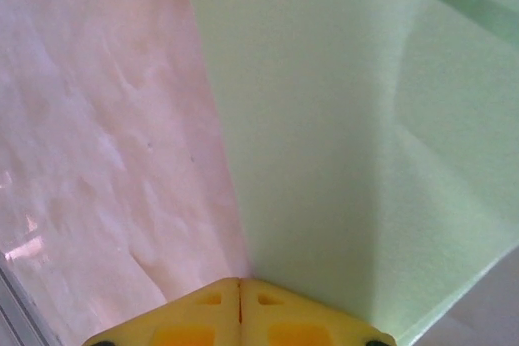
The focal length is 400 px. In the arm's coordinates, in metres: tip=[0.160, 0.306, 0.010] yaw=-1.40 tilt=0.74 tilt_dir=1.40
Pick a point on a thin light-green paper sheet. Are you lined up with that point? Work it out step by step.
Thin light-green paper sheet: at (380, 42)
Where the gripper would land if it went straight down: (245, 297)
Error right in the picture ≈ 0.028 m
Error up in the picture ≈ 0.059 m
Picture right, in the arm's axes = (cos(yaw), sin(yaw)) = (cos(-1.40), sin(-1.40)) = (0.170, -0.985)
Picture up, in the arm's axes = (-sin(yaw), cos(yaw)) = (0.985, 0.170)
Move = error right × picture right + error up × picture up = 0.028 × (0.170, -0.985) + 0.059 × (0.985, 0.170) = (0.063, -0.018) m
New position = tip + move = (0.160, 0.306) + (0.063, -0.018) = (0.223, 0.288) m
Distance to move = √(0.063² + (-0.018)²) = 0.066 m
Lined up (within 0.02 m)? 0.066 ≥ 0.02, so no
